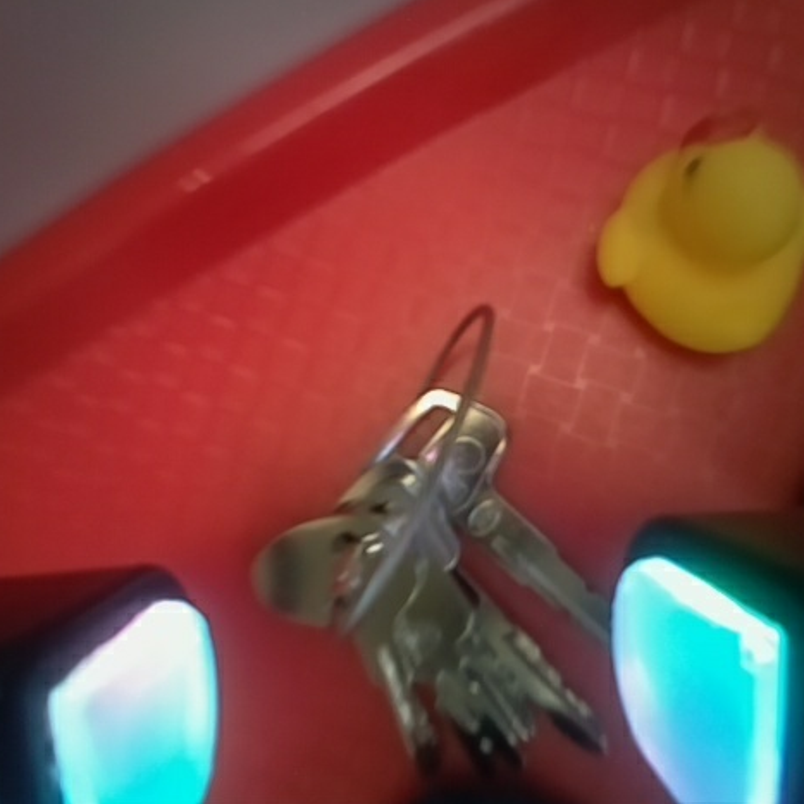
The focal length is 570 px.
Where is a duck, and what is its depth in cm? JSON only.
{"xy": [710, 238], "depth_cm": 7.8}
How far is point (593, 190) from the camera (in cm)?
10.3
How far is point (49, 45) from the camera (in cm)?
12.4
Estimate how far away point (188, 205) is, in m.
0.106
